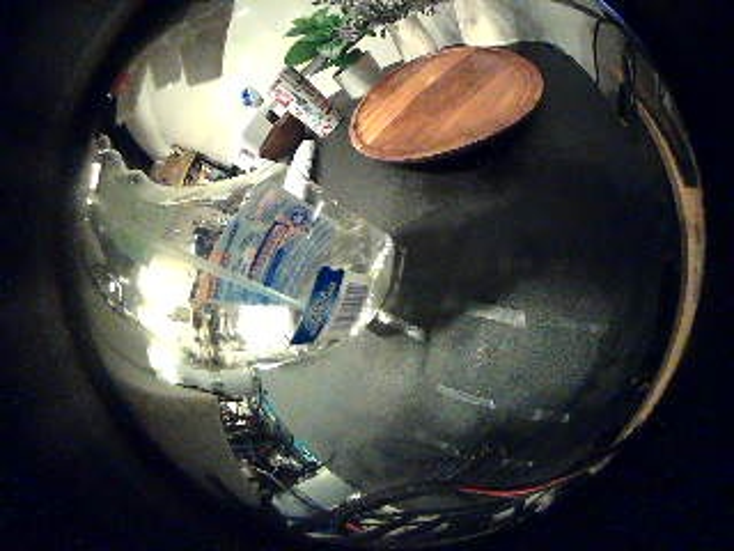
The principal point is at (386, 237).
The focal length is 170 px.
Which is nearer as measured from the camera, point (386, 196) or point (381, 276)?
point (381, 276)

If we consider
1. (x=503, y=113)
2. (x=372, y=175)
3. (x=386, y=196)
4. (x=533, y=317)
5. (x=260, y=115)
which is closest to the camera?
(x=533, y=317)

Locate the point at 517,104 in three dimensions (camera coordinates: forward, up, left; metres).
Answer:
(0.109, 0.118, -0.114)

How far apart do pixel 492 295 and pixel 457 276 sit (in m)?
0.03

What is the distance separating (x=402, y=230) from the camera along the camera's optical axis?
0.17 m

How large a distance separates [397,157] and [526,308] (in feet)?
0.54

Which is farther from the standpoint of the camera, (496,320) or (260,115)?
(260,115)

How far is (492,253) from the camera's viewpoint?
12.4 cm

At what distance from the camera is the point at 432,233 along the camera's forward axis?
0.16 metres

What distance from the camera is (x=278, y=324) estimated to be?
56 mm

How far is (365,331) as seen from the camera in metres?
0.16

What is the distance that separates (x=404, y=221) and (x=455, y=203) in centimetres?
5.3

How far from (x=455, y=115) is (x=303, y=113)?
0.33 m

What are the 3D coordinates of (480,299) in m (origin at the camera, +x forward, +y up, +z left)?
(0.118, -0.050, -0.067)

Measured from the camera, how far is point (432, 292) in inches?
5.46

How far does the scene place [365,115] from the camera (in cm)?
22.4

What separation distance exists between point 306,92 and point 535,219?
43.1cm

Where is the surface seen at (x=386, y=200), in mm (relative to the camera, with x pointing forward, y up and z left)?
(197, 38, 6)

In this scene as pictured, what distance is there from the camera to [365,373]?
0.14m

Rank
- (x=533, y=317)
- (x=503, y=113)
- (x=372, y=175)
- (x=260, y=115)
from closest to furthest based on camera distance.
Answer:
1. (x=533, y=317)
2. (x=503, y=113)
3. (x=372, y=175)
4. (x=260, y=115)

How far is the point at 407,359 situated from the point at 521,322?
0.10 m

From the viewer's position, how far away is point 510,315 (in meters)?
0.10
